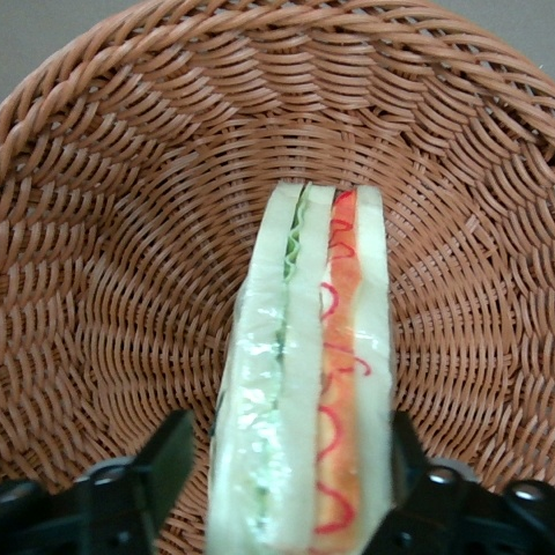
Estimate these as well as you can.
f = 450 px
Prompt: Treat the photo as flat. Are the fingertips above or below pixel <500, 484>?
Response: Above

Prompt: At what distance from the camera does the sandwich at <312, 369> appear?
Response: 13.9 centimeters

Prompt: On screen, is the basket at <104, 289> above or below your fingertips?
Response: Above

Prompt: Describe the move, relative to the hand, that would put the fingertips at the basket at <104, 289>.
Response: Left by 9.4 centimeters / up by 4.0 centimeters / forward by 5.9 centimeters

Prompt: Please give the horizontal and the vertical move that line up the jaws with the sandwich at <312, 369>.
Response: Right by 0.8 centimeters / up by 3.0 centimeters

